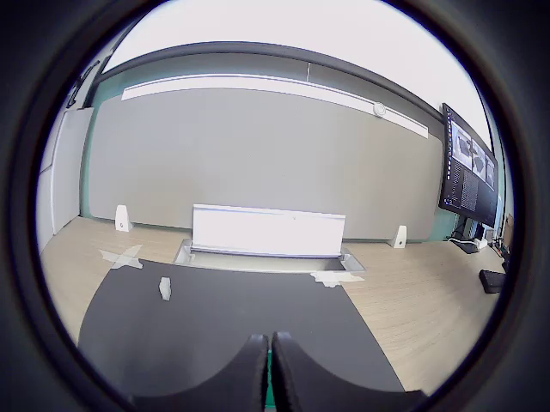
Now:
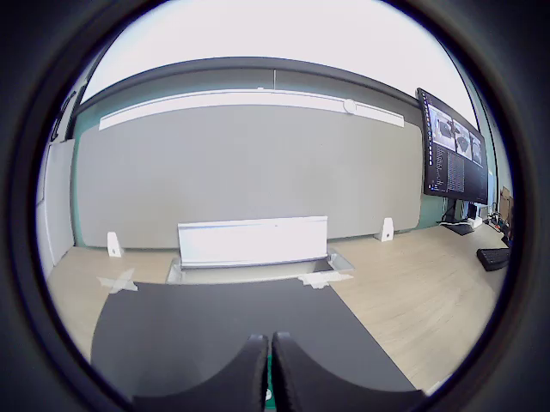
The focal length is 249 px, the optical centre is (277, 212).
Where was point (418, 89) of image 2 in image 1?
[443, 104]
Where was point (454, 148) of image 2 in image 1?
[470, 167]
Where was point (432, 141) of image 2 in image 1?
[452, 156]
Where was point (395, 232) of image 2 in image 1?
[408, 240]
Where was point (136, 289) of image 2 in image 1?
[140, 267]
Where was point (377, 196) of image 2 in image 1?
[395, 202]
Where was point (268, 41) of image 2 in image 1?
[304, 36]
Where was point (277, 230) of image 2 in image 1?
[294, 223]
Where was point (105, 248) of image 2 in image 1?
[112, 221]
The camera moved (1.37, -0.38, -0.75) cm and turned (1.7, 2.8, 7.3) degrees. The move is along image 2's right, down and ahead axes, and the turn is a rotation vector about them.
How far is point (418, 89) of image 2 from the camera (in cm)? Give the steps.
Same point in image 1: (443, 104)
Lens distortion: too large to triangulate
Depth by eye ≈ 50.0 cm
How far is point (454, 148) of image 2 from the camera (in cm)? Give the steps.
Same point in image 1: (470, 167)
Lens distortion: too large to triangulate
Depth by eye ≈ 54.8 cm
